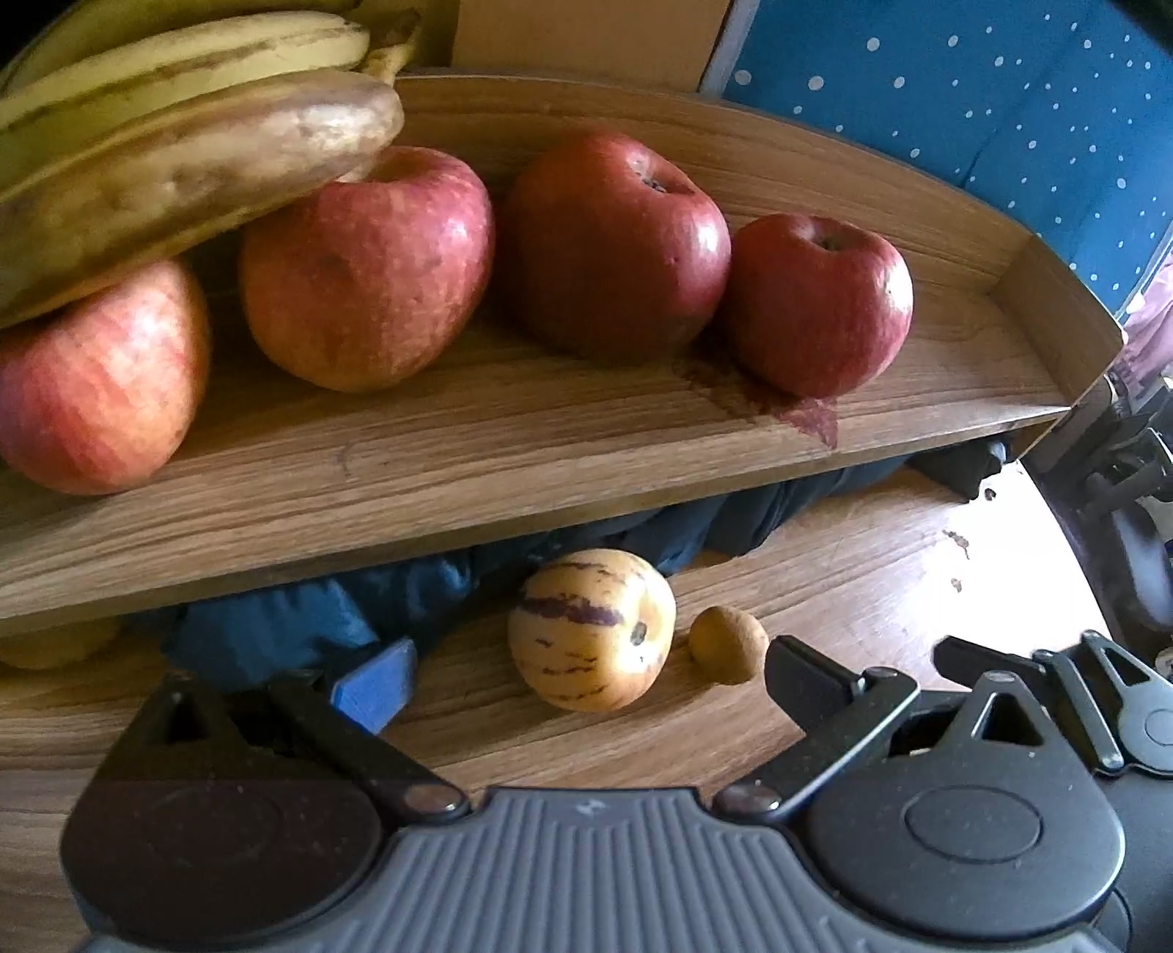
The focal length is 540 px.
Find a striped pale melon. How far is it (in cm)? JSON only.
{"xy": [592, 623], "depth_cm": 13.8}
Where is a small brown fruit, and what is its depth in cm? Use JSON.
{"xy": [726, 640], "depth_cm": 17.1}
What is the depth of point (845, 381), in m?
0.149
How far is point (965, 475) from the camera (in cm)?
26.1
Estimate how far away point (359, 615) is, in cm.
13.3
